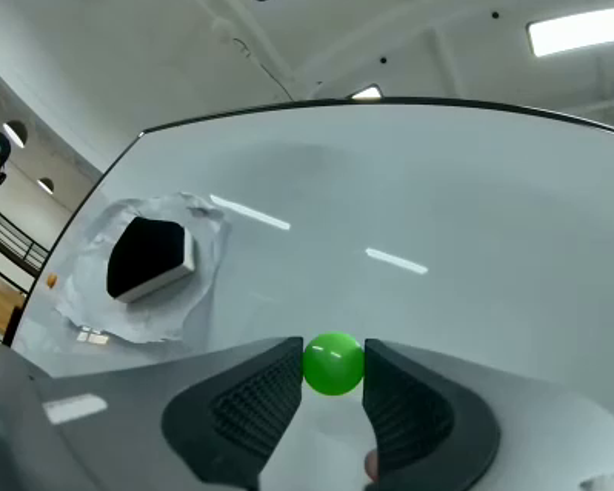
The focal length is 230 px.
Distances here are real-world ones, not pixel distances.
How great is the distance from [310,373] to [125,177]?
56.2 cm

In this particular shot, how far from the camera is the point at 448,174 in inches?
8.62

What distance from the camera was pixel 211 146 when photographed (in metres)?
0.384

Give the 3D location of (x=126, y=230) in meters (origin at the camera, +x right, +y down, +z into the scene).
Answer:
(-0.213, -0.015, 0.243)

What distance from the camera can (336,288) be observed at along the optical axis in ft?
0.633

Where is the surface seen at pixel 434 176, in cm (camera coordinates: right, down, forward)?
(13.8, -7.5, 22.2)

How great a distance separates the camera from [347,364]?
0.107m

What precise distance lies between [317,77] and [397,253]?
2.577m

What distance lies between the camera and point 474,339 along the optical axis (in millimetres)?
140

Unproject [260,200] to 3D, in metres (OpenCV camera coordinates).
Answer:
(-0.055, -0.053, 0.272)

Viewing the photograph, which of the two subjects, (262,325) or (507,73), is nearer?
(262,325)

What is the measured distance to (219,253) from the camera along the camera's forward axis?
24.5 cm

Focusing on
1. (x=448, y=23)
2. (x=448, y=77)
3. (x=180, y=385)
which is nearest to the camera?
(x=180, y=385)

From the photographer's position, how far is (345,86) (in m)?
2.075

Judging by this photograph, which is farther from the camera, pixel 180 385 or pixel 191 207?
pixel 191 207

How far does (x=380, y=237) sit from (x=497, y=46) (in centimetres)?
248.3

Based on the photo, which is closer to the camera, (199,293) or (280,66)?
(199,293)

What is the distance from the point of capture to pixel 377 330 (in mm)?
167

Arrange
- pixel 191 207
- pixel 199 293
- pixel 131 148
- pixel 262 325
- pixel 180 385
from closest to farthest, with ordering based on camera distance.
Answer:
pixel 180 385 < pixel 262 325 < pixel 199 293 < pixel 191 207 < pixel 131 148

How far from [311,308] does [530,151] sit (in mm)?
324

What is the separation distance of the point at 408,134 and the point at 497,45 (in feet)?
7.614

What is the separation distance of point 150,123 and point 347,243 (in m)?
2.898

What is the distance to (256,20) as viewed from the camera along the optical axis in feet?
5.629
